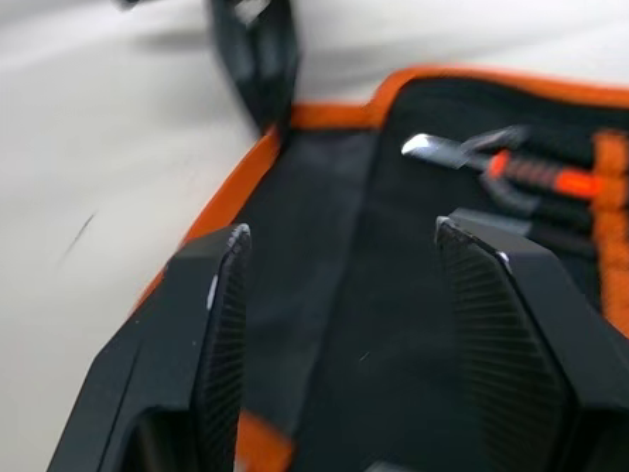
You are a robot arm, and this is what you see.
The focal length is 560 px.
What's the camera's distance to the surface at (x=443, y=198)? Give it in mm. That's 185 millimetres.
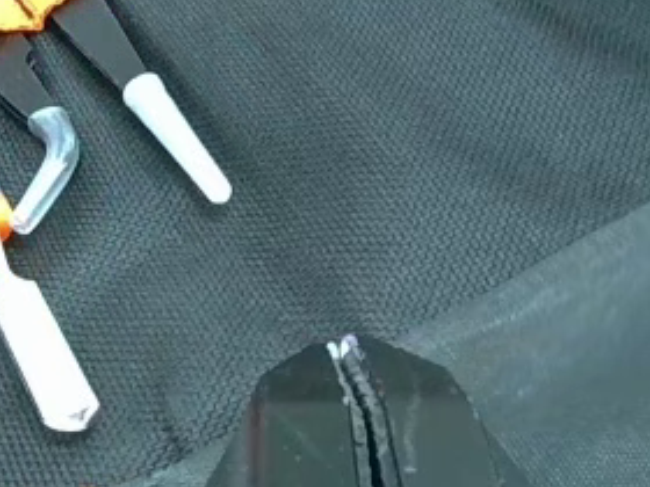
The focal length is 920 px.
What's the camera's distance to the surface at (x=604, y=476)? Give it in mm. That's 103 millimetres.
